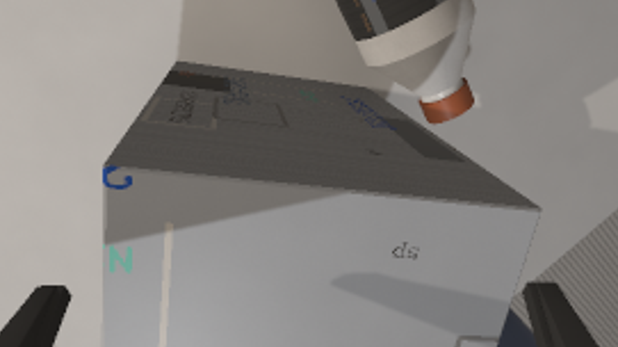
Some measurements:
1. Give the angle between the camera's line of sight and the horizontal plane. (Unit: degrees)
approx. 71°
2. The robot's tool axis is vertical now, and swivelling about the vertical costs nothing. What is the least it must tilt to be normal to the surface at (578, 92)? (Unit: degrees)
approx. 0°
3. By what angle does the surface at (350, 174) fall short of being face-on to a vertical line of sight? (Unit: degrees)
approx. 90°
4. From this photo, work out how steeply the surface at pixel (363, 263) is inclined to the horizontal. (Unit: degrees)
approx. 0°
